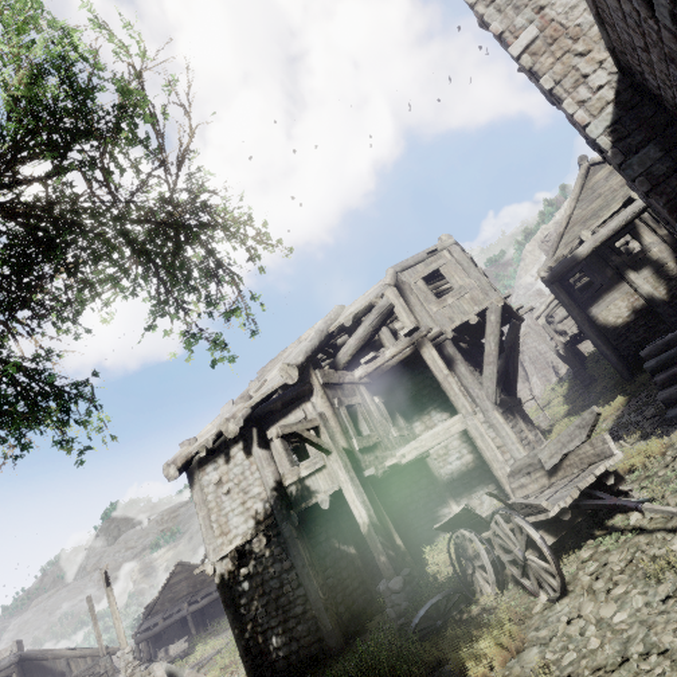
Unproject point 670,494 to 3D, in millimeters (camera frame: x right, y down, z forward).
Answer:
(4605, 2168, 5775)

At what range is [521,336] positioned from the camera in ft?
84.6

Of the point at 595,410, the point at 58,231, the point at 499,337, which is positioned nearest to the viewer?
the point at 58,231

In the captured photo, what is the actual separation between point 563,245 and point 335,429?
51.6ft

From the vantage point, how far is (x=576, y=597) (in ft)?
16.4

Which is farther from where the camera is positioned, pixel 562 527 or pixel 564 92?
pixel 564 92

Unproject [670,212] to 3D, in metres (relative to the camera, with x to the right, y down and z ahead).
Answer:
(6.79, -2.55, 8.48)

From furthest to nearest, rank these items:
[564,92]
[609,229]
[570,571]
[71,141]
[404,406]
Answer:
[609,229], [404,406], [564,92], [570,571], [71,141]

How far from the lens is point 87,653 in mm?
32589

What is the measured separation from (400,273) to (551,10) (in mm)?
8135

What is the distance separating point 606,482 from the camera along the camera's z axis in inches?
228

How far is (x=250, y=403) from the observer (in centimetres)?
1131

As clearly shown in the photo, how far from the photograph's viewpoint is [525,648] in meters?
4.73

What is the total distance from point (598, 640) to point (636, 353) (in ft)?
57.6

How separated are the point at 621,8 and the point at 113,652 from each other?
146 feet

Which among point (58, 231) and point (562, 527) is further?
point (562, 527)

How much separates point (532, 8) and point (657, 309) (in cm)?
1326

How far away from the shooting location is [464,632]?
5872 millimetres

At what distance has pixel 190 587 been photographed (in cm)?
4023

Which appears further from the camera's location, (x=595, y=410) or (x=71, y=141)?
(x=595, y=410)

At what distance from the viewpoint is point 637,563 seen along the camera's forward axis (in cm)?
479

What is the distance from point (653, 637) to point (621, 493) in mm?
3343

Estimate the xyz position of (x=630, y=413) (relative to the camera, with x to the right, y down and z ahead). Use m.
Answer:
(8.26, 2.11, 11.82)
